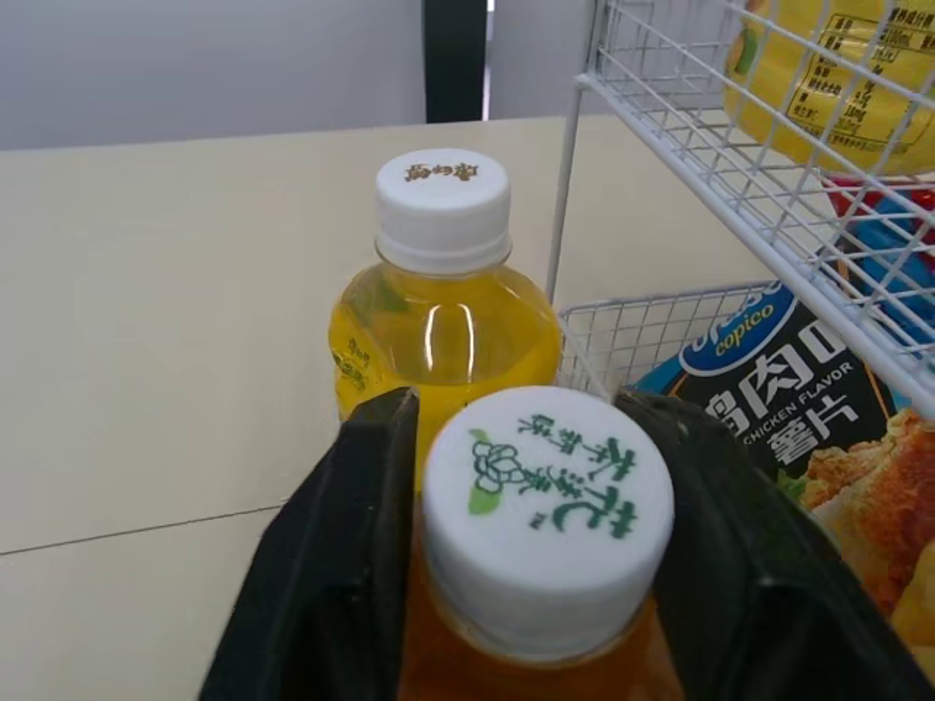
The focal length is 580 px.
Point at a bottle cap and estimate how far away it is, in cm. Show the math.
Position in the image: (443, 197)
Edge pixels: (377, 211), (509, 211)
Size in the image = 509 - 377 = 132 px
Physical size ≈ 2.8 cm
Distance = focal length · physical size / size in the image = 580 · 2.8 / 132 = 12.3 cm
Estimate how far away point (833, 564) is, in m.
0.06
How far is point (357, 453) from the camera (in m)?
0.08
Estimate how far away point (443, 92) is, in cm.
66.4
